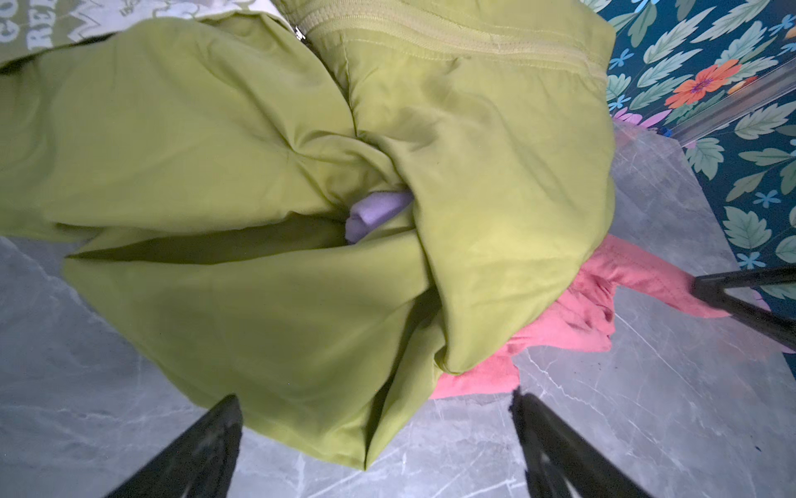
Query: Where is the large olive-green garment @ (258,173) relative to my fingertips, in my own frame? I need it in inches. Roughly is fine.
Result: 2 to the left, 2 up and 3 forward
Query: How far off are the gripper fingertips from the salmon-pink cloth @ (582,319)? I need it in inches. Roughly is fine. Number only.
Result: 8
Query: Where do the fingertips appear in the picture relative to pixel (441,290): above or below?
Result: below
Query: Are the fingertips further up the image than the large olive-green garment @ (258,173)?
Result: no
